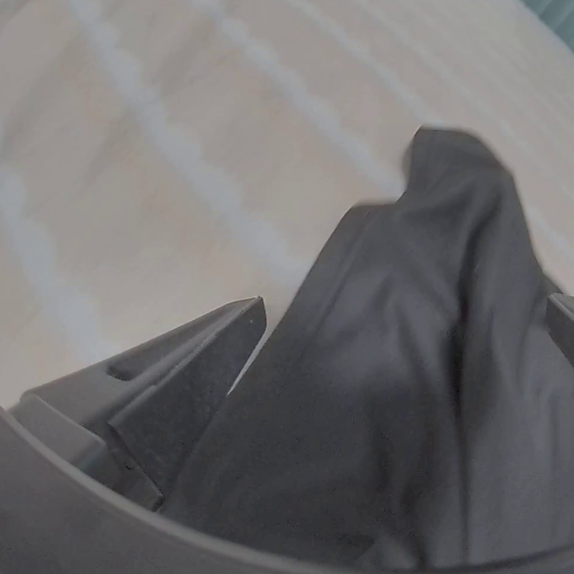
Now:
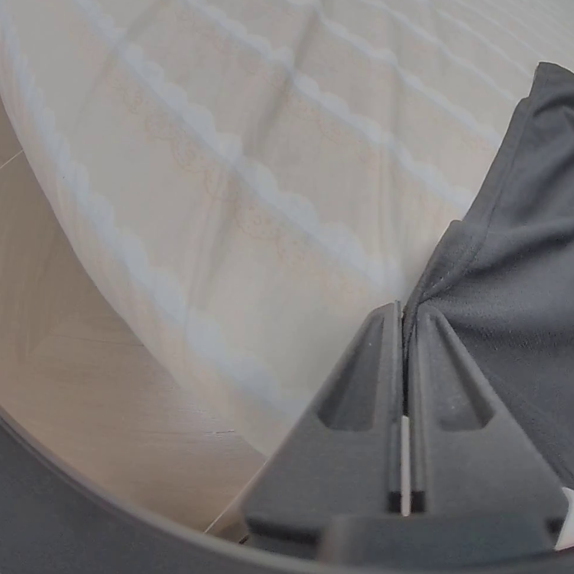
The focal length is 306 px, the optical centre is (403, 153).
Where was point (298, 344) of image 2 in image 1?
out of view
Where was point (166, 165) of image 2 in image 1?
out of view
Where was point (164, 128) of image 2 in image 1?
out of view
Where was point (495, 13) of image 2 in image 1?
[378, 30]
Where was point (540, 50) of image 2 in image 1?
[440, 105]
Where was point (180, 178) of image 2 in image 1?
out of view
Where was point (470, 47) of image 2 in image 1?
[234, 99]
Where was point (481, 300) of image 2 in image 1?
out of view
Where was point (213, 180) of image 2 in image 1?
out of view
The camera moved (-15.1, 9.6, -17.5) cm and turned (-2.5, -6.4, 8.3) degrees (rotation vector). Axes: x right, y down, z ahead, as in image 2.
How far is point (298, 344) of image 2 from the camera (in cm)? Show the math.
Same point in image 1: out of view, so can't triangulate
Depth ~ 11.8 cm
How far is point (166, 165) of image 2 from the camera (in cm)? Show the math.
Same point in image 1: out of view, so can't triangulate
Depth ~ 13.9 cm
